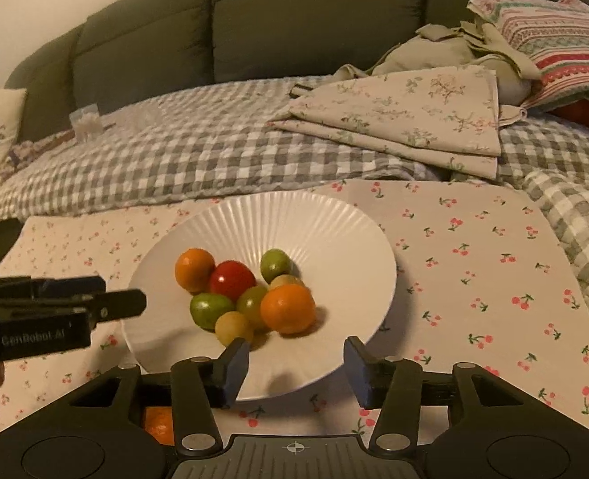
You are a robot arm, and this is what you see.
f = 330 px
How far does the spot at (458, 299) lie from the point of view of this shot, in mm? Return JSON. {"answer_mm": 231}
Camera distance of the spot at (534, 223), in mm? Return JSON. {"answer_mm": 250}
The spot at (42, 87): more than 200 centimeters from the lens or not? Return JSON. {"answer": false}
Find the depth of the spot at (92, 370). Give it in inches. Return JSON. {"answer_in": 9}
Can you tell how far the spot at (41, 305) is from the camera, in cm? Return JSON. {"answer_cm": 14}
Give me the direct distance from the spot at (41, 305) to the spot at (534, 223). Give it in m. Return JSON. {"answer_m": 0.38}
